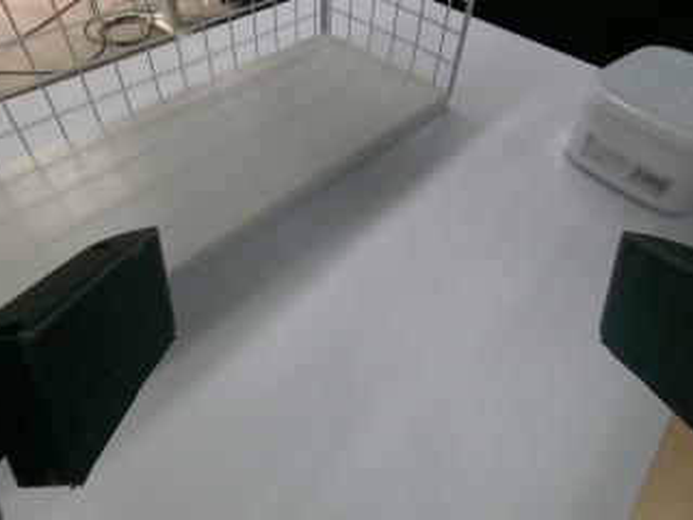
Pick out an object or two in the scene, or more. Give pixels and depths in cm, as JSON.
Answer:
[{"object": "pale shelf board", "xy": [221, 152], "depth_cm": 33.5}, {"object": "lid", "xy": [678, 124], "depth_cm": 29.9}]

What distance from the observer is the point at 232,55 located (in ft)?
1.447

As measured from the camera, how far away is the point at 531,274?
29.9cm

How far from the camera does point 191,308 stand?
26.7 cm

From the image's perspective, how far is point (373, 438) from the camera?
0.739 feet

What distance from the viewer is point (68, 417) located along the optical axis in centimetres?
6.7

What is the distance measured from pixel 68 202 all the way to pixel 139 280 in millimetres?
253

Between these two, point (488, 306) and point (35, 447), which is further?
point (488, 306)

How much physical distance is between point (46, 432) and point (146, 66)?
0.433m

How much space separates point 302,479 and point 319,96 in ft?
0.966

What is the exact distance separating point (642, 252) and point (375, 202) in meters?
0.254

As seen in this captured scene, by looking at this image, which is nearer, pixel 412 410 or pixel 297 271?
pixel 412 410

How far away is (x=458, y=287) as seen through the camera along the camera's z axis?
0.946ft

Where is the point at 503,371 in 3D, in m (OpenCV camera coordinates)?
(0.085, 0.060, 0.253)

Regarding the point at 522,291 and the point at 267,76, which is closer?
the point at 522,291

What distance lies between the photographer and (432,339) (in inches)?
10.37

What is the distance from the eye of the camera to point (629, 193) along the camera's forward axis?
348 millimetres

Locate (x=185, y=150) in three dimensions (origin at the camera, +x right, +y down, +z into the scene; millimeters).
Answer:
(-114, -77, 333)
